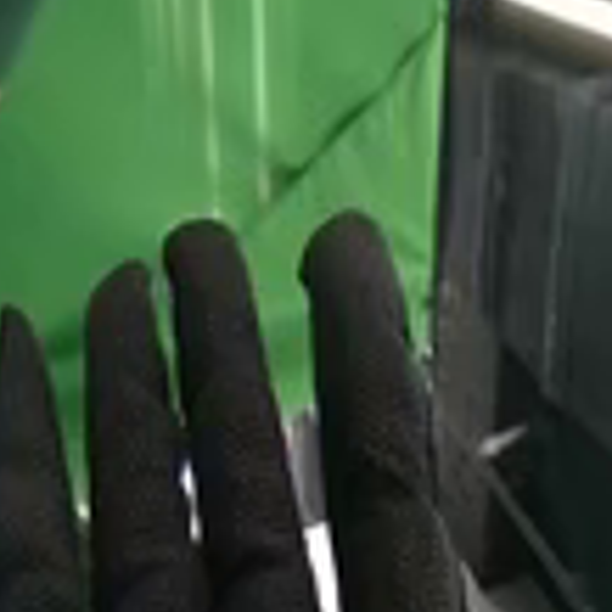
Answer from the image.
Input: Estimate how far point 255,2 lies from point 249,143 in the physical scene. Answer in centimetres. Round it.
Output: I get 19 centimetres.
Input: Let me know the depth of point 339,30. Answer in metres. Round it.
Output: That's 1.63 metres.
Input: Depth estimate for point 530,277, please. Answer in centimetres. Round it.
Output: 289 centimetres or so.
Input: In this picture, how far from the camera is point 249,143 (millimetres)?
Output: Its depth is about 1620 millimetres.
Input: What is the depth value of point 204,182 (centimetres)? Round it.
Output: 161 centimetres or so.
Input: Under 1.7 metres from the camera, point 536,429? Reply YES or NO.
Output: NO
